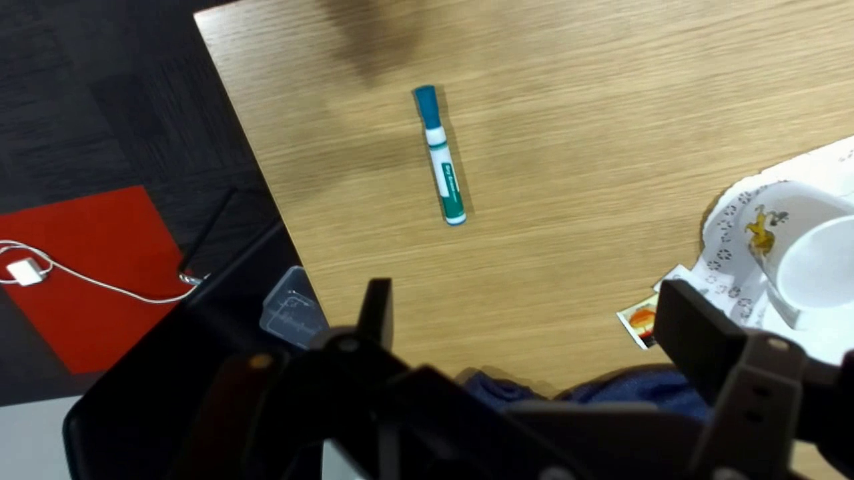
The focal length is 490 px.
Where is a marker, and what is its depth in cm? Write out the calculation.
Position in the image: (441, 157)
Edges: (423, 86), (456, 225)
Size in the image = sqrt((456 - 423)^2 + (225 - 86)^2) = 143 px
Physical size: about 13.8 cm
Distance = focal length * physical size / size in the image = 490 * 13.8 / 143 = 47.3 cm
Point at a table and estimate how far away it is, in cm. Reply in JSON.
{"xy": [566, 193], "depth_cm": 47.9}
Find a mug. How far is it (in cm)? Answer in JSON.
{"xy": [796, 241], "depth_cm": 40.0}
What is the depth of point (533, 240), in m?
0.508
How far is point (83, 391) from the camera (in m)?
1.594
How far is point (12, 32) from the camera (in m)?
1.136
